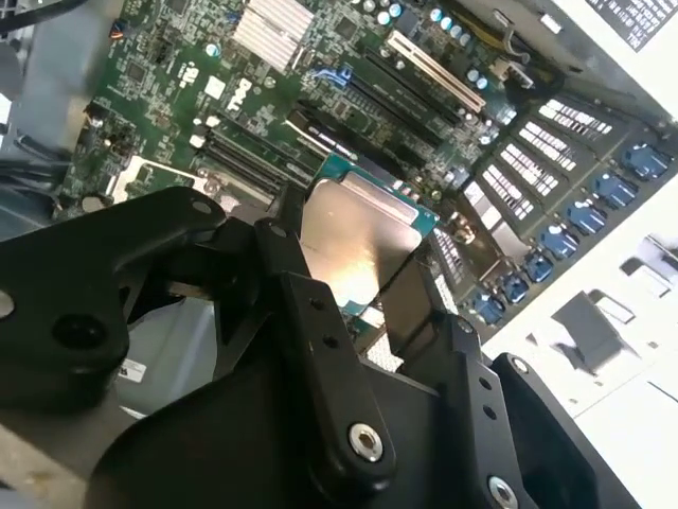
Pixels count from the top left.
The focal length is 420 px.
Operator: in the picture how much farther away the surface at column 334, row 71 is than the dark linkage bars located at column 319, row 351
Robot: 9.1 inches
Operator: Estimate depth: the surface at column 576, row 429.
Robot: 3.7 inches
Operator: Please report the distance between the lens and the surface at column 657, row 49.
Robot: 6.8 inches
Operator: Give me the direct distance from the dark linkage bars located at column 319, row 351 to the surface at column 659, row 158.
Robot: 9.0 inches
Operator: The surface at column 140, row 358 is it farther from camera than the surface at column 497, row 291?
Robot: yes
